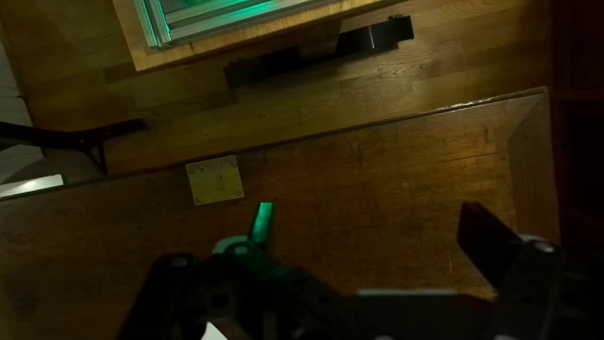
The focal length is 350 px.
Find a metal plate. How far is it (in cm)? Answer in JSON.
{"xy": [215, 180], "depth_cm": 53.0}
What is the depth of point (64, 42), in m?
1.411
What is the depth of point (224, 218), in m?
0.538
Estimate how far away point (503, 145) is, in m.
0.498
